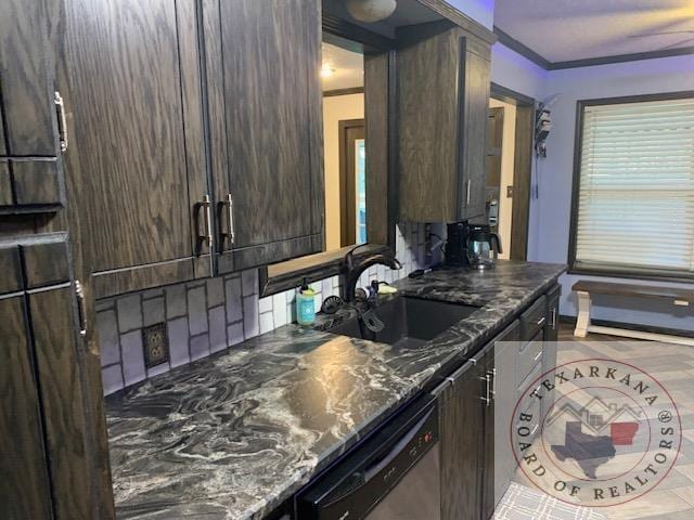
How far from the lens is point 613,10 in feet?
10.2

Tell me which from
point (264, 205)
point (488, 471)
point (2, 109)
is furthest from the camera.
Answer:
point (488, 471)

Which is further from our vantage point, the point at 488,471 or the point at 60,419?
the point at 488,471

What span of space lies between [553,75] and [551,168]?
0.89m

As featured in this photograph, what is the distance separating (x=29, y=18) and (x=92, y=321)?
0.34 m

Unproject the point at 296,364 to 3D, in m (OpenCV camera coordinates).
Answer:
(-0.16, 0.33, 1.54)

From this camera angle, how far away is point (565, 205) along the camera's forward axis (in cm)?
488

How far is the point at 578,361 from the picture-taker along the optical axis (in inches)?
160

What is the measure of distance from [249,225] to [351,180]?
3.91 meters

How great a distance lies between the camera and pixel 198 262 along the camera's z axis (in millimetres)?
1150

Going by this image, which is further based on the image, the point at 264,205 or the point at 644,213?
the point at 644,213

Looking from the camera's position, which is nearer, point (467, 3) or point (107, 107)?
point (107, 107)

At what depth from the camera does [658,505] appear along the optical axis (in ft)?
7.68

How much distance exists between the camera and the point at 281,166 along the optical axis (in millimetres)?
1354

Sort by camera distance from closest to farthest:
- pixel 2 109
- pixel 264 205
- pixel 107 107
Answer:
pixel 2 109 → pixel 107 107 → pixel 264 205

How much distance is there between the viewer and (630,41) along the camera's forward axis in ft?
12.7

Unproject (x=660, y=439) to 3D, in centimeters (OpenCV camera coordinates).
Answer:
(185, 106, 288)

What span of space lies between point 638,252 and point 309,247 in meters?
4.26

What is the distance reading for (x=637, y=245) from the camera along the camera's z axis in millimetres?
4629

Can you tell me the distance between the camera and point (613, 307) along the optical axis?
15.5 ft

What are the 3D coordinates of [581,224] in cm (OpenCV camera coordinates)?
(233, -35, 485)

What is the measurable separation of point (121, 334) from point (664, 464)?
9.28ft

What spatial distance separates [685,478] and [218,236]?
2734 millimetres
